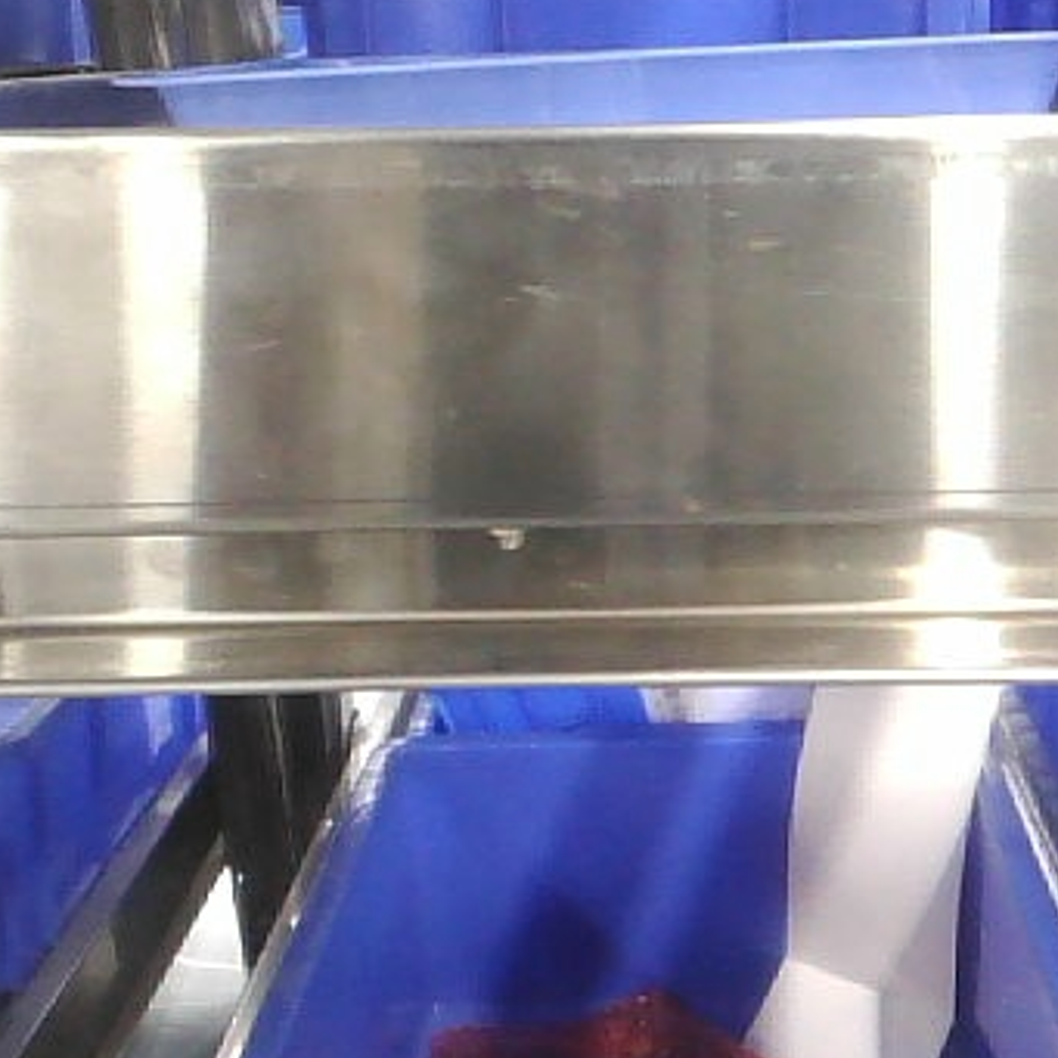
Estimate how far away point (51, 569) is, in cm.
30.0
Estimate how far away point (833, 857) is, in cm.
86.5
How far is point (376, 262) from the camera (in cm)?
25.5
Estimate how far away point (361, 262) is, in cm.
25.5
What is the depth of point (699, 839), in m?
0.889
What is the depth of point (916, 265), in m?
0.255
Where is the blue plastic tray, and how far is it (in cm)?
(885, 79), 49.0 cm
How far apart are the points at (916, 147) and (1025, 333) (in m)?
0.036
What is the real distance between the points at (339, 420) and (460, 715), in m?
0.683
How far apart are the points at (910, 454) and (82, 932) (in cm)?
86.8
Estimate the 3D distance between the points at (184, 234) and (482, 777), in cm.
66.3
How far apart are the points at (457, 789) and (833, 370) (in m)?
0.675
